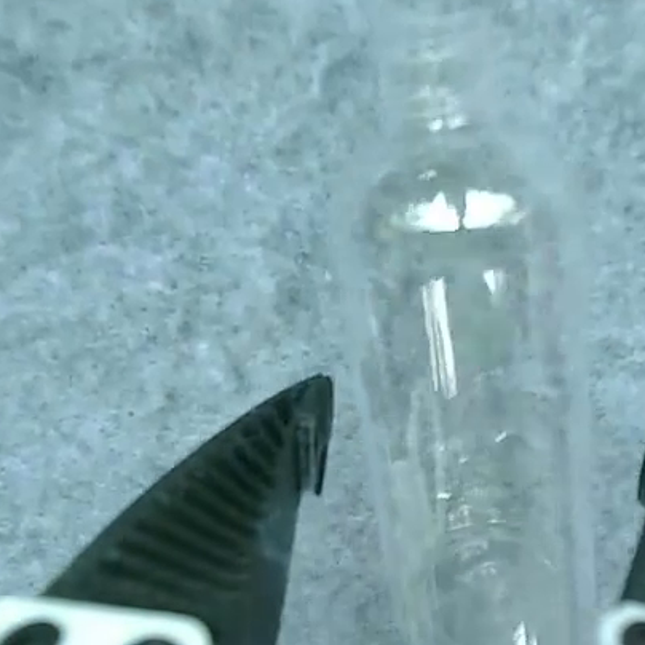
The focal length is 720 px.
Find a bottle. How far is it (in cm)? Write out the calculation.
Location: (459, 262)
Opposite edges: (349, 346), (578, 324)
Apparent size = √((578 - 349)² + (346 - 324)²) = 230 px
Actual size ≈ 4.7 cm
Distance = focal length × actual size / apparent size = 720 × 4.7 / 230 = 14.7 cm
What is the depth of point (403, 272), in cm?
14.1
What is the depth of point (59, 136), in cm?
13.2
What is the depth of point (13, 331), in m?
0.15
